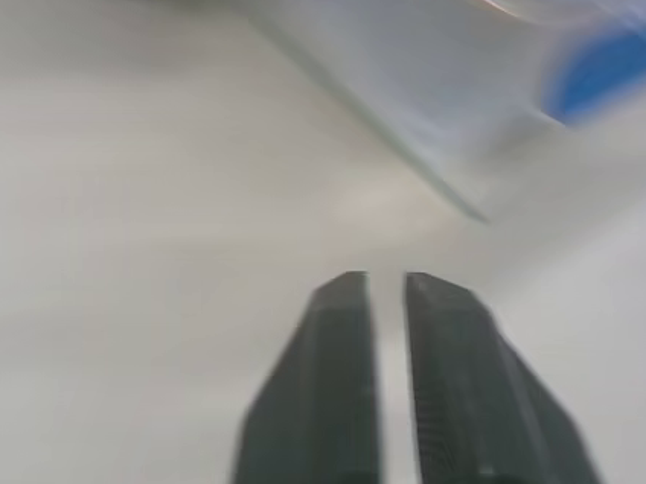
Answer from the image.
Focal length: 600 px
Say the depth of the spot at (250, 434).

67 mm.

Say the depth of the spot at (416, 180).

202 mm.

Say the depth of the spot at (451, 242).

192 mm.

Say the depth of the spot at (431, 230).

194 mm.

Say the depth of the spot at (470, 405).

64 mm.

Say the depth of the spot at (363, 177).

201 mm.

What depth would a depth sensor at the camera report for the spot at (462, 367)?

68 mm.

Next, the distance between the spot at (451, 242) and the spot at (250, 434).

137 mm.

